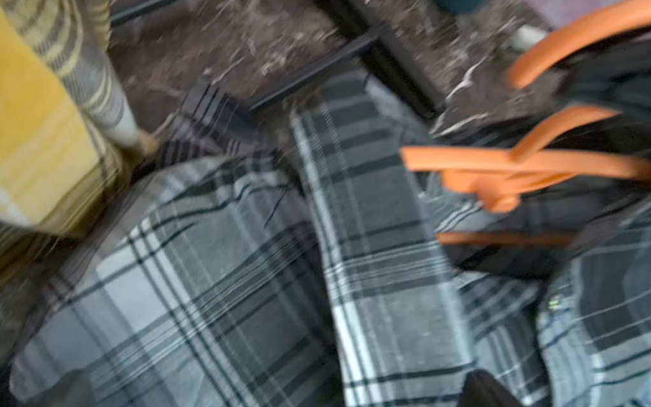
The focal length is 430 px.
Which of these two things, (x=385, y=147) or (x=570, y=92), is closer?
(x=570, y=92)

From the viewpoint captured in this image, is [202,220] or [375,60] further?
[375,60]

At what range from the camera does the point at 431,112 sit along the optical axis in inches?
19.46

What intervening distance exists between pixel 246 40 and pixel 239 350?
386mm

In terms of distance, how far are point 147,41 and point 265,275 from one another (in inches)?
14.30

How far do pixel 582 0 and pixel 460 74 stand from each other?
27.0 centimetres

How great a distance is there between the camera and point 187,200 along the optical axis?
17.8cm

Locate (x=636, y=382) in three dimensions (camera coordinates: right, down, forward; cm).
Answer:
(15.6, 8.3, 24.9)

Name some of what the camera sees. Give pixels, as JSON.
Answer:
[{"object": "orange hanger", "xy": [532, 166]}]

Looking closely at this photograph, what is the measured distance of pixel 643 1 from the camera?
0.11 m

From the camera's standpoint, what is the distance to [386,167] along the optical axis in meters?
0.17

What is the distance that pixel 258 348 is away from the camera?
18.8cm

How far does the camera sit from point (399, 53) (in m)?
0.49

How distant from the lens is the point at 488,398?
9.7 cm

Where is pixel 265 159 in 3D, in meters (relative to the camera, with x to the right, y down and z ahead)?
(-0.028, -0.020, 0.192)

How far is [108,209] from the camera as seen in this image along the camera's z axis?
0.693 ft

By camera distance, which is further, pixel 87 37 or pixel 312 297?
pixel 312 297

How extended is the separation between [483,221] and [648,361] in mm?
99
